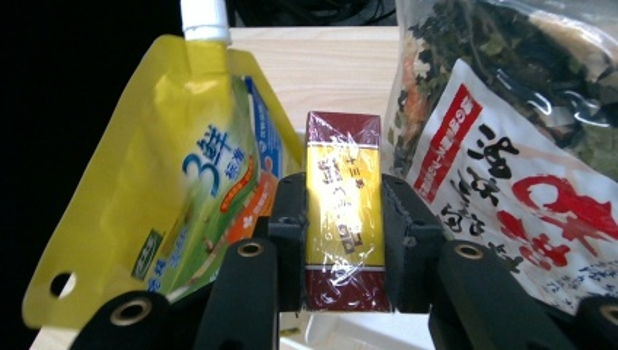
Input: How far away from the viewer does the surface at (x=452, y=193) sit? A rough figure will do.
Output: About 6 in from the camera.
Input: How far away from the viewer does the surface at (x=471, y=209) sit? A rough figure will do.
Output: About 6 in from the camera.
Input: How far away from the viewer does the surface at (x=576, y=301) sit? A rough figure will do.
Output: About 5 in from the camera.
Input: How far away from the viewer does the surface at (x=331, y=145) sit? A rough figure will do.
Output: About 4 in from the camera.
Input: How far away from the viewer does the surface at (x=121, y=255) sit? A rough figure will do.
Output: About 4 in from the camera.
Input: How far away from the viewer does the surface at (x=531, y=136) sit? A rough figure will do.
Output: About 4 in from the camera.
